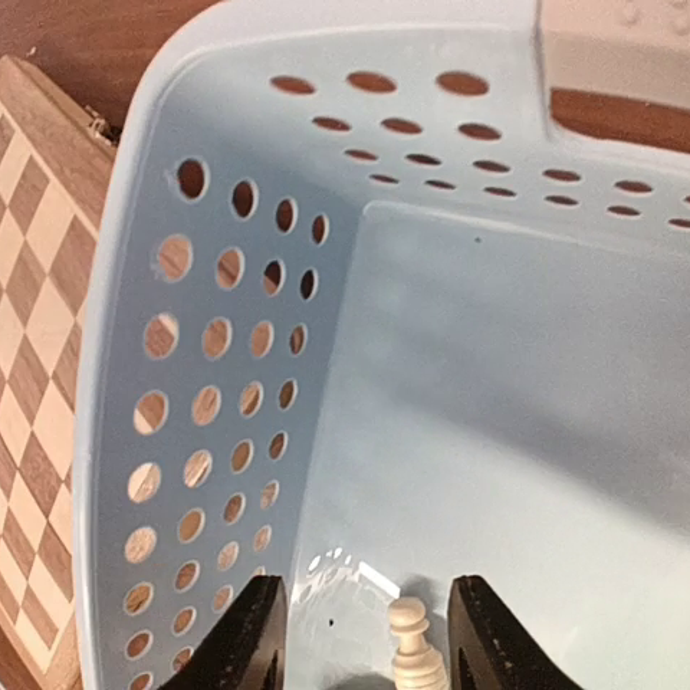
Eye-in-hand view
Measured from the camera, the basket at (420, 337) is 0.137 m away.
To grasp the basket, the jaws have to slide right.
Seen from the hand camera, aiming at the basket calls for a shift up.
